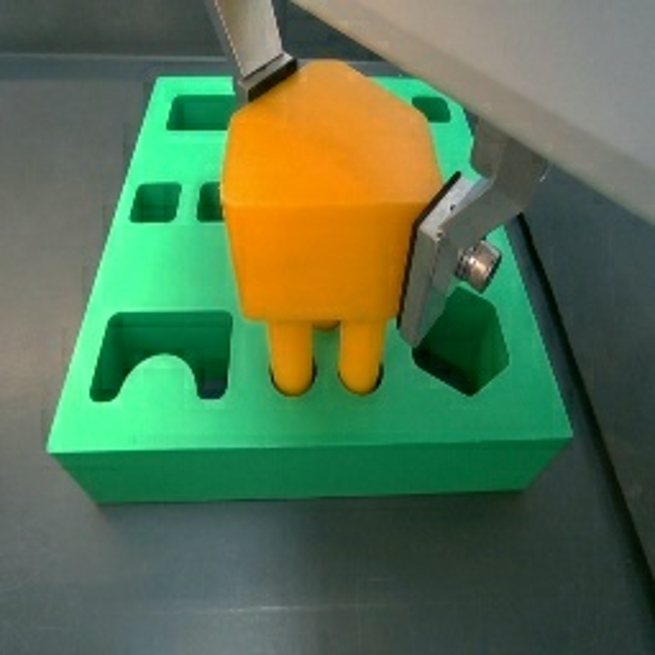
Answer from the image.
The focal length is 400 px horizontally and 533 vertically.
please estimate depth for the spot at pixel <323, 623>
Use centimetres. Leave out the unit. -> 18.1
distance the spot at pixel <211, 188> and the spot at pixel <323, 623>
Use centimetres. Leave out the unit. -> 19.2
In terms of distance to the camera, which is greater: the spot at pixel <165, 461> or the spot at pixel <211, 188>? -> spot at pixel <211, 188>
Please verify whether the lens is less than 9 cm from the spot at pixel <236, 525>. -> Nope
